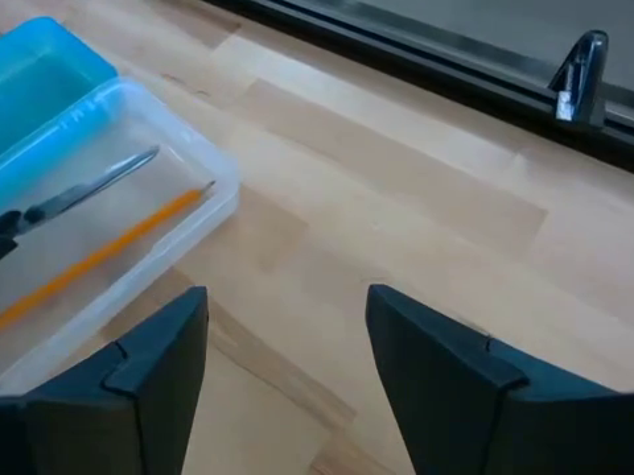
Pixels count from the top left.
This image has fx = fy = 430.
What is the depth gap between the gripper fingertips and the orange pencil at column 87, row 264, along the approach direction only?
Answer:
Something like 154mm.
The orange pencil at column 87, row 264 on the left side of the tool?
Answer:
yes
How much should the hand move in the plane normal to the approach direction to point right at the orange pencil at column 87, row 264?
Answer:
Move the gripper 118mm left and 57mm down.
